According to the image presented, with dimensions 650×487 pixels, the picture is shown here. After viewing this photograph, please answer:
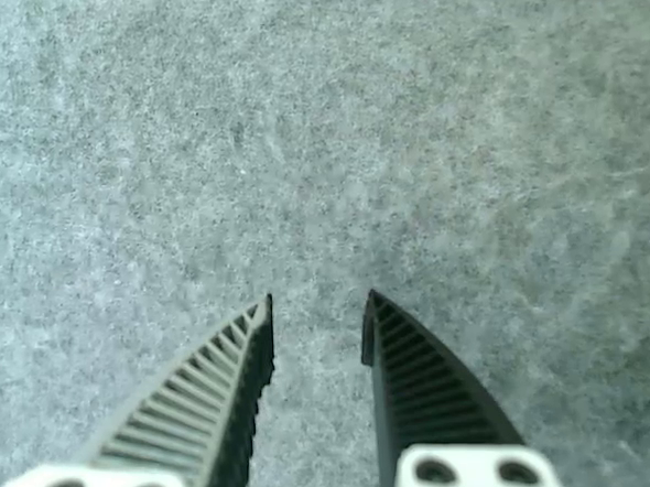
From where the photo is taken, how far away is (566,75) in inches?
5.88

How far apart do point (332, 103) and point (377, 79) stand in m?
0.016

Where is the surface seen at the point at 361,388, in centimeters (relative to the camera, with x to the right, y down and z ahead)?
(1.1, 4.5, 15.3)

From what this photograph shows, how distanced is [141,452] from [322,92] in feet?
0.396

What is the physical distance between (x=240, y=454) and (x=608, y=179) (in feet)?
0.410

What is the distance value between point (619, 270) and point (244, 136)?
122 mm

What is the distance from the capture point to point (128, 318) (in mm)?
171

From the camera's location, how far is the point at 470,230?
151 mm

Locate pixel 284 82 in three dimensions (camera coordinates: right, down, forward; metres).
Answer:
(-0.013, -0.054, 0.167)

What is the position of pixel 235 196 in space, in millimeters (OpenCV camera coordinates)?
(-30, -16, 167)

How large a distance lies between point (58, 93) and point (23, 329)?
8.7 centimetres

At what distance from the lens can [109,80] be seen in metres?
0.180

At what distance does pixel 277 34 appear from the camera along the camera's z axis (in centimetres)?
16.9

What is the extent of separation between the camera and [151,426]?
88 mm

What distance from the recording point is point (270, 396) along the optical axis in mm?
159

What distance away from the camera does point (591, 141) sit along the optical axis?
146 mm

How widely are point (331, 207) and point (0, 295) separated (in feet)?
0.416

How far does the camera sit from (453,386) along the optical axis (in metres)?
0.092
